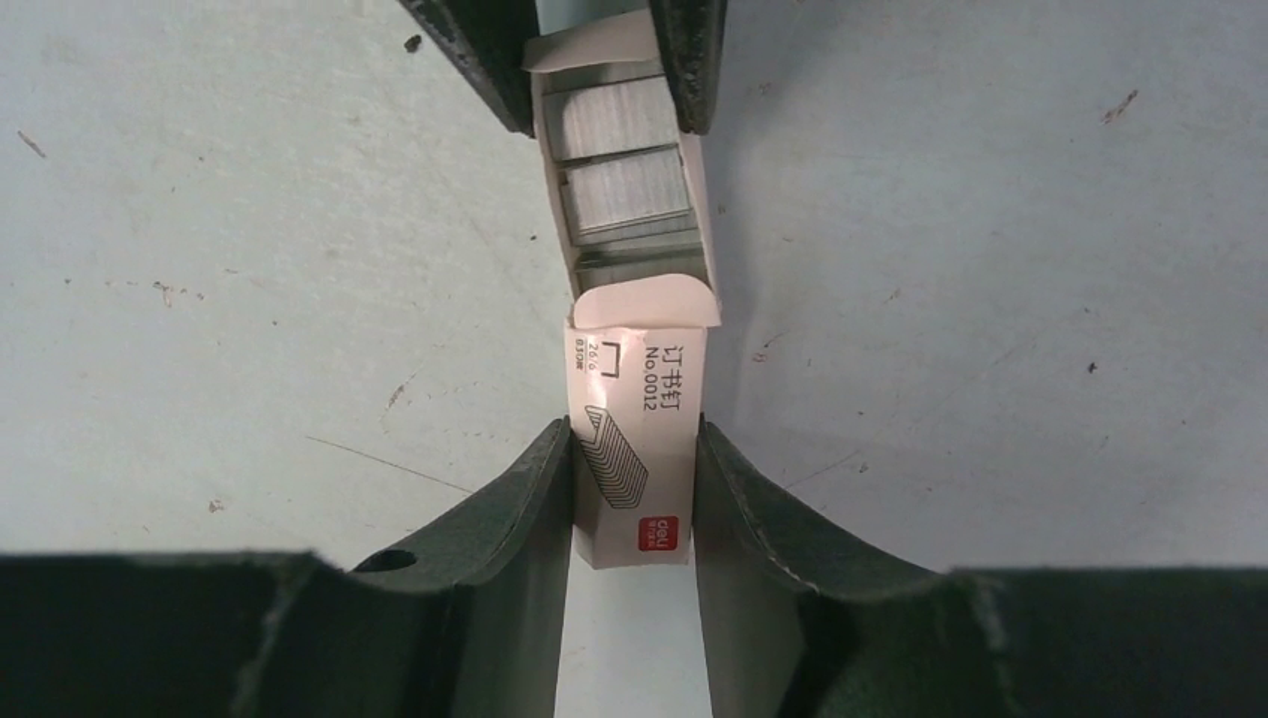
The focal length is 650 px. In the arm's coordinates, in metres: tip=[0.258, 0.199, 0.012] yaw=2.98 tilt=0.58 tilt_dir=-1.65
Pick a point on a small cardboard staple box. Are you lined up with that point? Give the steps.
Small cardboard staple box: at (622, 163)
Where the gripper would land: (632, 432)
Error right in the picture ≈ -0.001 m
Error up in the picture ≈ 0.060 m
Picture right, in the arm's axes = (cos(yaw), sin(yaw)) = (cos(2.98), sin(2.98)) = (-0.987, 0.161)
Picture up, in the arm's axes = (-sin(yaw), cos(yaw)) = (-0.161, -0.987)
Move = error right · picture right + error up · picture up = -0.001 · (-0.987, 0.161) + 0.060 · (-0.161, -0.987) = (-0.009, -0.059) m
Goal = tip + move = (0.258, 0.199) + (-0.009, -0.059) = (0.249, 0.140) m
Distance to move = √((-0.009)² + (-0.059)²) = 0.060 m
Lined up (within 0.02 m)? 0.060 ≥ 0.02, so no
